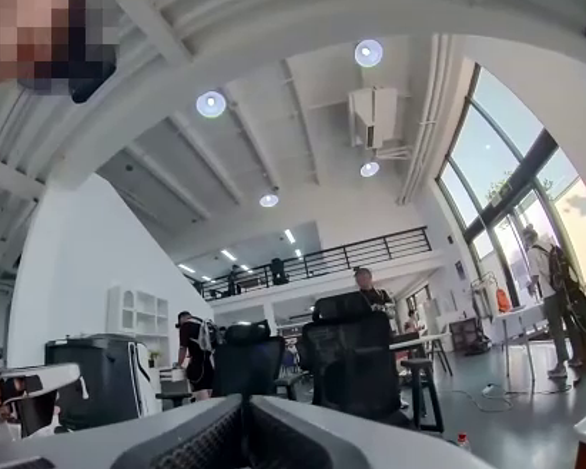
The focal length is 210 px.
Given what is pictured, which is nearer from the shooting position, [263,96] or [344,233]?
[263,96]

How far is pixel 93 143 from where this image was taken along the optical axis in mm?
1201

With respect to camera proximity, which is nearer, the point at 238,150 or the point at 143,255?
the point at 143,255

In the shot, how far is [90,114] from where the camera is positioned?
118.0 centimetres

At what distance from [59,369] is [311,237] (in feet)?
24.49

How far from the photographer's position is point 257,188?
299.72 inches

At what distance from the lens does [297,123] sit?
5912 mm

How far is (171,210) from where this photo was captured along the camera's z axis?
685.6cm

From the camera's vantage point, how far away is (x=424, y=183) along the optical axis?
6360 millimetres

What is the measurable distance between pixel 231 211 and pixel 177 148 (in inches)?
118.26

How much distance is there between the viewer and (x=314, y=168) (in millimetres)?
7291

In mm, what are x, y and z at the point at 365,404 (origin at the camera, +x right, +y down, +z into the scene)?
(451, 895, 947)

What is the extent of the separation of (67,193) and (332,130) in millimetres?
6311

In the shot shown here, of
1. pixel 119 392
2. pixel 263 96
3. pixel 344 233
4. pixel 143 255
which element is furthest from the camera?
pixel 344 233

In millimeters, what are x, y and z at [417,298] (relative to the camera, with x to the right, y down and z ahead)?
(4878, 2232, 7761)

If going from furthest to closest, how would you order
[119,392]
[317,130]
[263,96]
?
[317,130] → [263,96] → [119,392]

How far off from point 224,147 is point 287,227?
3159 millimetres

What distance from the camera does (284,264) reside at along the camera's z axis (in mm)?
7099

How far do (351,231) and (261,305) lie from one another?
369.4cm

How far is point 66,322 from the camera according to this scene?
1.34 metres

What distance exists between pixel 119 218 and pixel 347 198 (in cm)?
660.0

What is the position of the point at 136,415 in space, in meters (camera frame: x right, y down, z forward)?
(-1.053, 1.218, 0.869)

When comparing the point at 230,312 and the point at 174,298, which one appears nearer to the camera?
the point at 174,298
